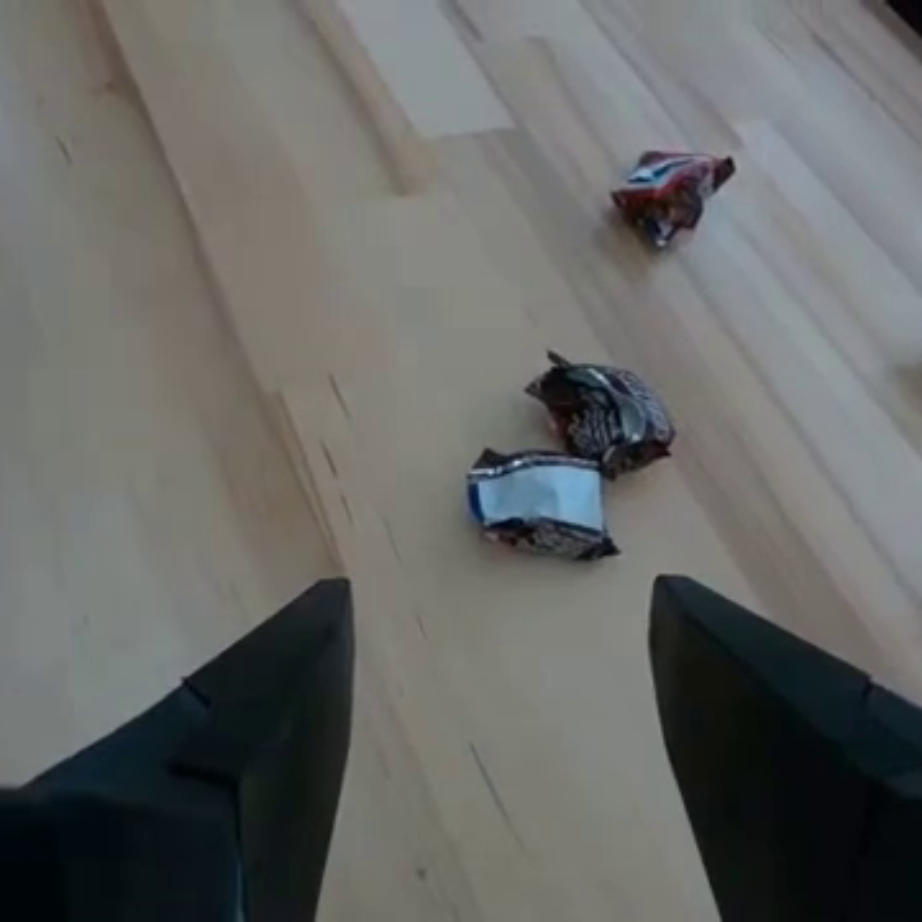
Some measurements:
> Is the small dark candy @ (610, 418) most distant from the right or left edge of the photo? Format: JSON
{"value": "left"}
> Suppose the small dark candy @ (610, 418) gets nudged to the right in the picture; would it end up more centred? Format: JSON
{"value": "no"}
